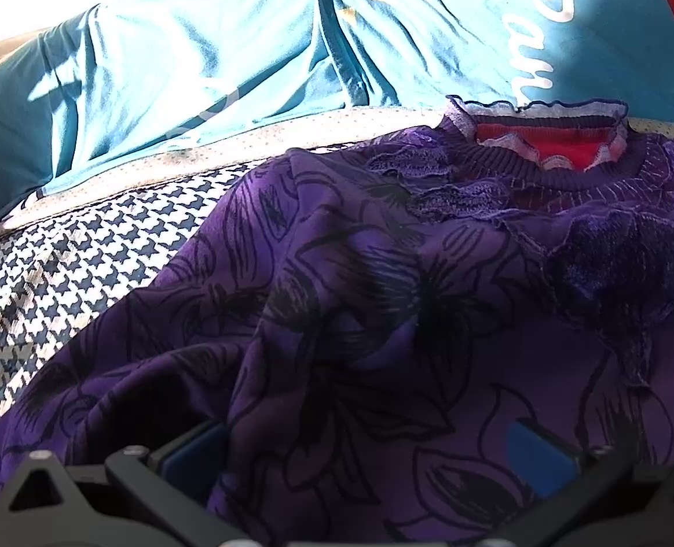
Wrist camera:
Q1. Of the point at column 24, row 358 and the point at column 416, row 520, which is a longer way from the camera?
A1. The point at column 24, row 358.

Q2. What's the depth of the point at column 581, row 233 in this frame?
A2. 0.169 m.

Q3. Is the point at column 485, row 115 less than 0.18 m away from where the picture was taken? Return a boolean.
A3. False

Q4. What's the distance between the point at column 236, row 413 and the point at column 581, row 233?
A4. 0.161 m.

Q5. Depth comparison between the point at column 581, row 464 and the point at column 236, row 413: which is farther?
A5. The point at column 236, row 413.

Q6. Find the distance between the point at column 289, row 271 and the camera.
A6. 0.185 m.

